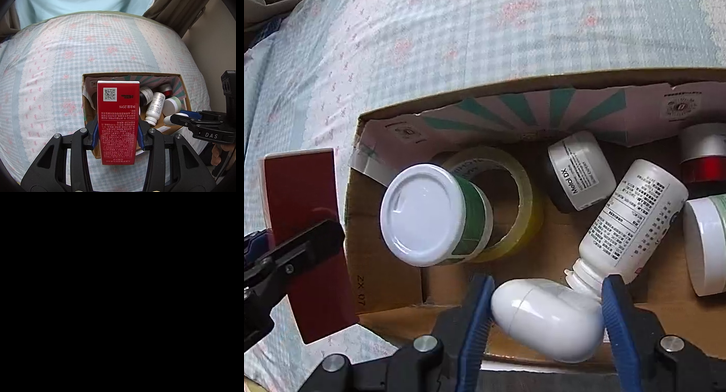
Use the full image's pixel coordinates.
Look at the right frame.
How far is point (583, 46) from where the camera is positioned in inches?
10.56

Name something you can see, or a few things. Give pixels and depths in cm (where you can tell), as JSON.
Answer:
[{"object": "tape roll", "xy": [514, 202]}, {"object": "white pill bottle", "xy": [633, 222], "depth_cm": 18.8}, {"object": "white-lidded green jar", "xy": [427, 212], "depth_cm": 20.6}, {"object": "gingham bedspread", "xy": [545, 6], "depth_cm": 29.4}, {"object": "red jar", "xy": [713, 156], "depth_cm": 16.8}, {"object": "white egg-shaped container", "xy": [551, 320], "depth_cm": 9.4}]

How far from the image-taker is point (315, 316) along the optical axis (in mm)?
165

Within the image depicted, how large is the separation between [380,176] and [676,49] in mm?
289

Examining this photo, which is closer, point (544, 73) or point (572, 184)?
point (572, 184)

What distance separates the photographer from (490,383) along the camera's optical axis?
0.867 feet

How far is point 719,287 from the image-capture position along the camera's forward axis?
0.150m

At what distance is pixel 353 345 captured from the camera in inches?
14.14

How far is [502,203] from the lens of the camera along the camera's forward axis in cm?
28.2

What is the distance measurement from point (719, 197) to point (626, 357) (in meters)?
0.150

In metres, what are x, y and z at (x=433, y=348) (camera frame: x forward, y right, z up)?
(0.076, -0.015, -0.039)

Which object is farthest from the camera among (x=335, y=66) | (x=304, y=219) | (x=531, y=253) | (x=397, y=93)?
(x=335, y=66)

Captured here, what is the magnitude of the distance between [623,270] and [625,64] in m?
0.184

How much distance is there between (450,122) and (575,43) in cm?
14.7

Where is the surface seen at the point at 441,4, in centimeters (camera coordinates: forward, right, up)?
(37.2, -7.1, 25.7)

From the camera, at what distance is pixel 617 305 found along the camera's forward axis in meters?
0.088

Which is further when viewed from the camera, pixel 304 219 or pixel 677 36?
pixel 677 36

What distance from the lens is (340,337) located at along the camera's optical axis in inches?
14.72
